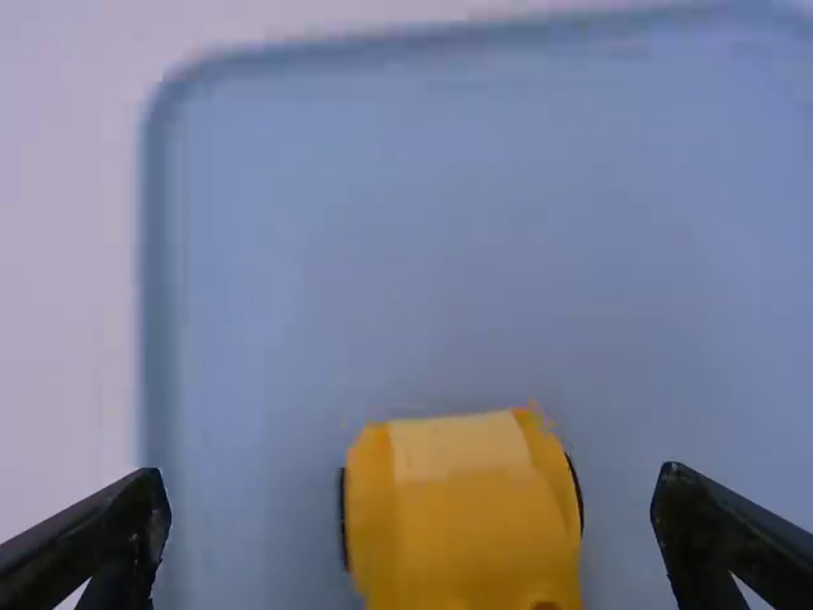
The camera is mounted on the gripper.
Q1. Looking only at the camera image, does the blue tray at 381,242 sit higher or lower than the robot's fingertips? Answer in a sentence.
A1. In the camera image, the blue tray at 381,242 appears higher than the robot's fingertips.

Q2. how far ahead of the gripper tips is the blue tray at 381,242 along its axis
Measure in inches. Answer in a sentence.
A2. Looking down the gripper's axis, the fingertips are behind the blue tray at 381,242 by 3.4 in.

